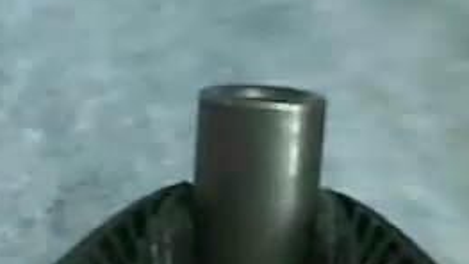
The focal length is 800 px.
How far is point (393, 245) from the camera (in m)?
0.111
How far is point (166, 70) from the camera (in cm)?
15.0
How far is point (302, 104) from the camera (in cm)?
11.1
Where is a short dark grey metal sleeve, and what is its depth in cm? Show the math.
Location: (257, 132)
Opposite edges: (194, 213), (315, 220)
Span in pixels = √((315 - 194)² + (220 - 213)²) = 121 px
True span ≈ 1.7 cm
Depth = focal length · true span / span in pixels = 800 · 1.7 / 121 = 11.2 cm
